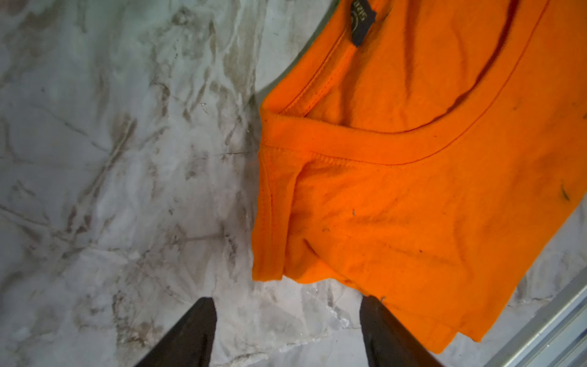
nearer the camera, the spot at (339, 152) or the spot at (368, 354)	the spot at (368, 354)
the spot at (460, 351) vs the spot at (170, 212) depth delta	2 inches
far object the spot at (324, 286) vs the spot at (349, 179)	the spot at (324, 286)
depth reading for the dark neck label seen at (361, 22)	4 inches
